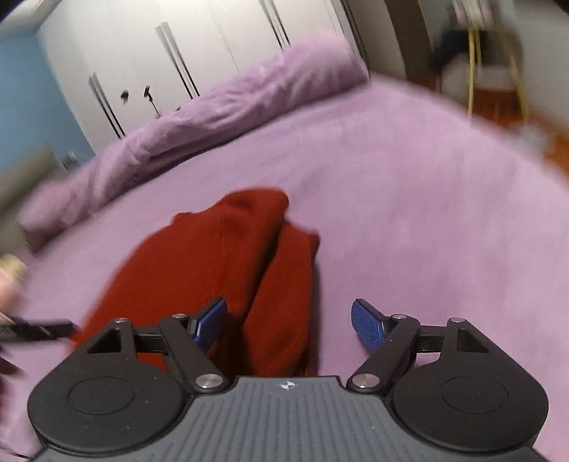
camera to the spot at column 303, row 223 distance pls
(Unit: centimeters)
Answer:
26.2 cm
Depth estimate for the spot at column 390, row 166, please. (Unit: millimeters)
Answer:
279 mm
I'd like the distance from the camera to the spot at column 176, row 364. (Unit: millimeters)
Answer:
64 mm
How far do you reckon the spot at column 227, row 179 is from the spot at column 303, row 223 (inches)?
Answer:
9.3 in
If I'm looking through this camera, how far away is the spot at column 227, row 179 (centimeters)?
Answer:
44.3 cm
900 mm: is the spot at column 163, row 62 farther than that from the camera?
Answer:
yes
